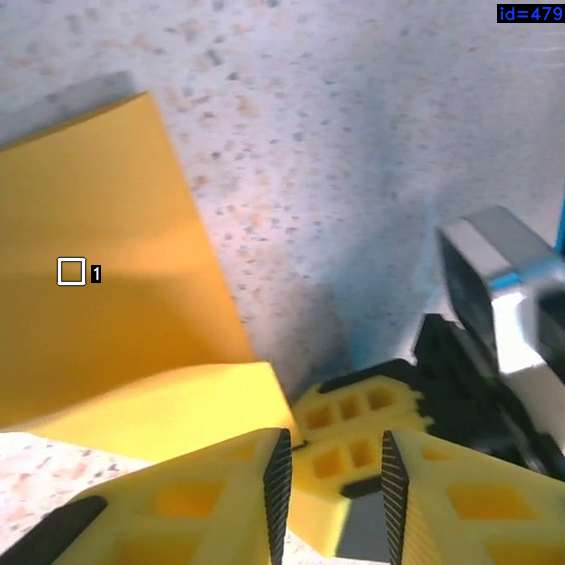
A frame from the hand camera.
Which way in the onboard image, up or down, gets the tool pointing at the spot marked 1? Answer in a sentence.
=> For the fingers to point right at the spot marked 1, the wrist-cam view says move up.
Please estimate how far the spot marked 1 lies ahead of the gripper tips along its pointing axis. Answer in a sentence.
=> The approach-axis offset between the TCP and the spot marked 1 is 0.9 in.
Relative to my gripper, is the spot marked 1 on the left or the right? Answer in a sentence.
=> With respect to the fingers, the spot marked 1 is located on the left.
